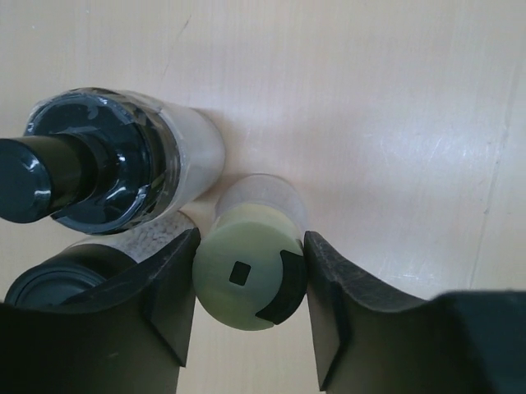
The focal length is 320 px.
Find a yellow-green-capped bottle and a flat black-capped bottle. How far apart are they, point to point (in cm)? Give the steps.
Yellow-green-capped bottle: at (242, 280), depth ≈ 11.6 cm
Flat black-capped bottle: at (49, 283), depth ≈ 13.2 cm
Offset in the image plane ≈ 8.1 cm
Depth offset = 13.2 - 11.6 = 1.6 cm
Total distance = sqrt(offset in the image plane^2 + depth offset^2) = sqrt(8.1^2 + 1.6^2) = 8.3 cm
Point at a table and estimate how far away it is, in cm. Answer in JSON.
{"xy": [394, 98], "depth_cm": 21.0}
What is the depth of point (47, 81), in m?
0.227
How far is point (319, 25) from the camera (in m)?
0.206
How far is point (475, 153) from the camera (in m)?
0.213
